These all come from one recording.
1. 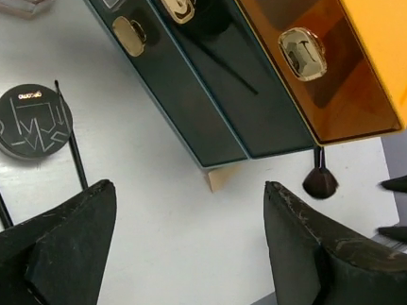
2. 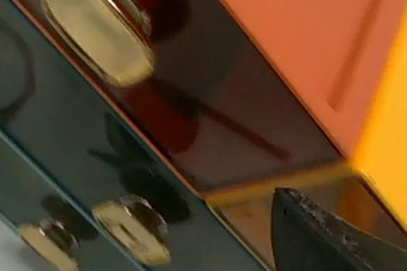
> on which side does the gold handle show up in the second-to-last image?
right
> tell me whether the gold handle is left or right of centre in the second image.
left
